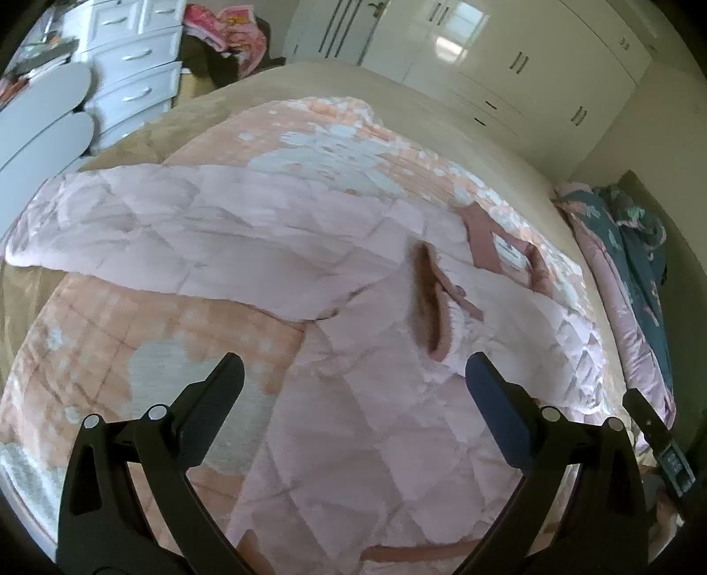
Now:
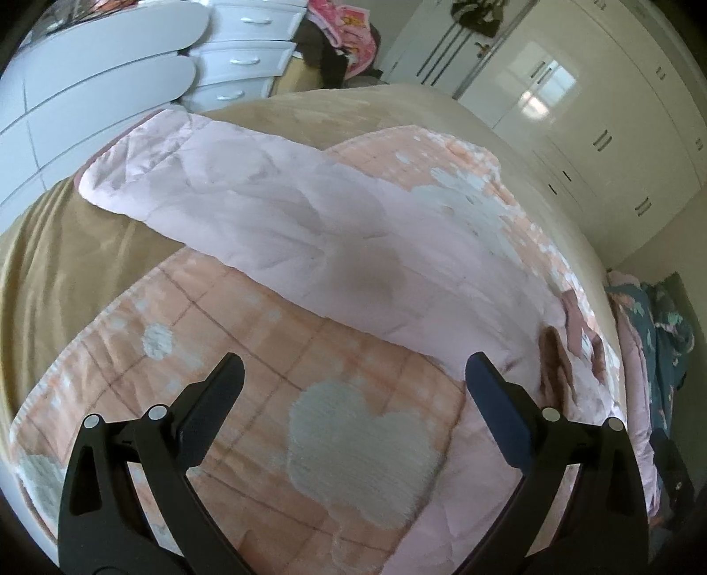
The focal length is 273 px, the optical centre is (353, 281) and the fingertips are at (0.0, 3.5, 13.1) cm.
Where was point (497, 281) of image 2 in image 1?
[332, 215]
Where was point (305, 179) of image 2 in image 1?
[131, 192]
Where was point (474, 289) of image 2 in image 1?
[291, 230]
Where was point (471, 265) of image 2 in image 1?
[291, 208]
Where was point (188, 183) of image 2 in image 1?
[58, 229]
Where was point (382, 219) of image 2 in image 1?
[191, 199]
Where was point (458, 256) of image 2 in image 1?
[273, 204]
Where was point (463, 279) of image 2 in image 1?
[278, 224]
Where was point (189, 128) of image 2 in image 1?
[64, 187]
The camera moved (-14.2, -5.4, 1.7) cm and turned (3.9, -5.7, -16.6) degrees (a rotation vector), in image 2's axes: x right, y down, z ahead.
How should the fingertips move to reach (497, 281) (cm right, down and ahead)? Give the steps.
Same point in image 1: (332, 215)
Lens distortion: too large to triangulate
Depth ≈ 29.0 cm
Right of the camera ≈ 17.0 cm
Down from the camera ≈ 0.0 cm
Offset = (right, down, depth) - fingertips = (17.0, 0.0, 29.0) - (0.0, 3.5, 13.1) = (17.0, -3.5, 15.9) cm
Between the fingers? no
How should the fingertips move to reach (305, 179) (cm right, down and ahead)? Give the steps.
Same point in image 1: (131, 192)
Lens distortion: too large to triangulate
Depth ≈ 22.3 cm
Right of the camera ≈ -4.1 cm
Down from the camera ≈ -8.9 cm
Offset = (right, down, depth) - fingertips = (-4.1, -8.9, 22.3) - (0.0, 3.5, 13.1) = (-4.1, -12.4, 9.2) cm
Between the fingers? no
